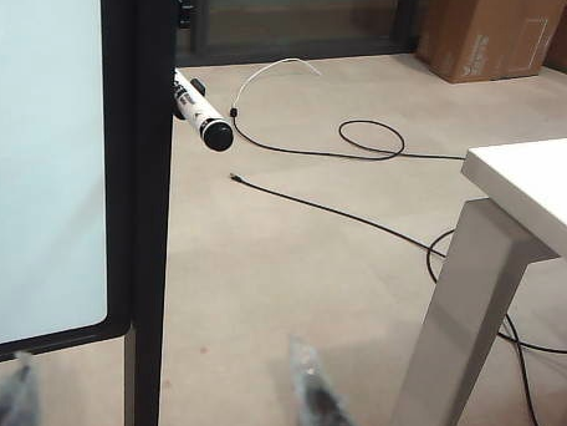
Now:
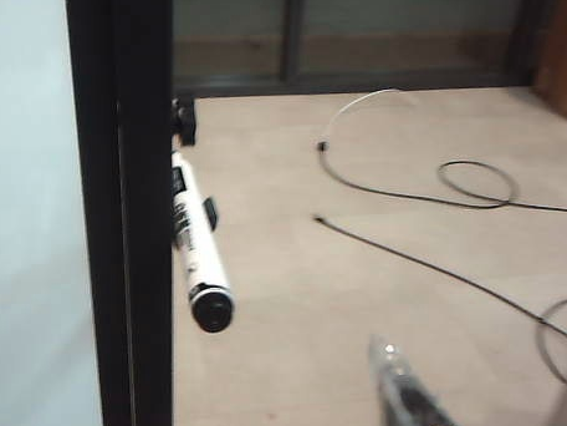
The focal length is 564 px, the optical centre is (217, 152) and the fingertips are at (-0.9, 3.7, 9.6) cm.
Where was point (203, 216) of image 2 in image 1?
[193, 89]
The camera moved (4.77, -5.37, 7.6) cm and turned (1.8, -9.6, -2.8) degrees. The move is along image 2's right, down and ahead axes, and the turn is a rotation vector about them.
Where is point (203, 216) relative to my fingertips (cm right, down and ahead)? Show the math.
Same point in image 1: (193, 89)
Lens distortion: small
Without the rotation = (193, 89) rotated by (-1.8, 9.6, 2.8) degrees = (290, 108)
Disparity in y = 108 - 216 = -108 px
Pixels from centre = 108 - 152 = -44 px
Depth = (focal length * move down - pixels from centre * move ahead) / disparity = (564 * (-5.37) - (-44) * 7.6) / (-108) = (-3028.68 - (-334.4)) / (-108) = -2694.28 / (-108) = 24.9 cm
Right of the camera = (x - centre x) * depth / focal length = (203 - 217) * 24.9 / 564 = -0.6 cm
Down from the camera = (y - centre y) * depth / focal length = (216 - 152) * 24.9 / 564 = 2.8 cm
Offset = (right, down, depth) - fingertips = (-0.6, 2.8, 24.9) - (-0.9, 3.7, 9.6) = (0.3, -0.9, 15.3) cm
Between the fingers? no
